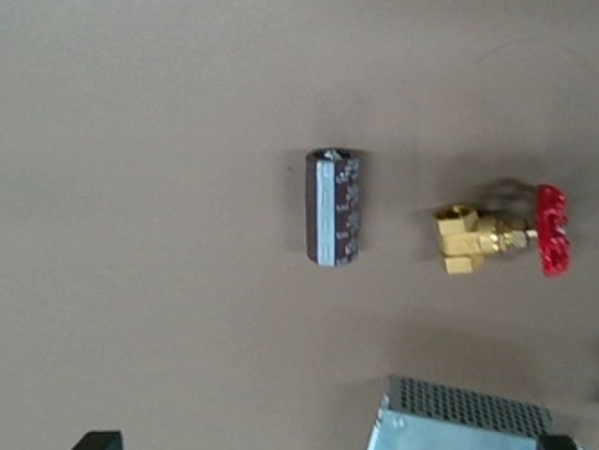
Question: What depth does the camera see the point at (29, 335) at? (in inches) Return JSON.
Answer: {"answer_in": 18.5}

Question: please estimate depth for the point at (130, 256)
(in inches) Return JSON.
Answer: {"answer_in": 17.4}

Question: Which has more distance from the camera: the point at (134, 396) or the point at (168, 98)? Return JSON.
Answer: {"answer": "point at (134, 396)"}

Question: Give me the depth of the point at (536, 155). (in inches) Return JSON.
Answer: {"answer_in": 15.3}

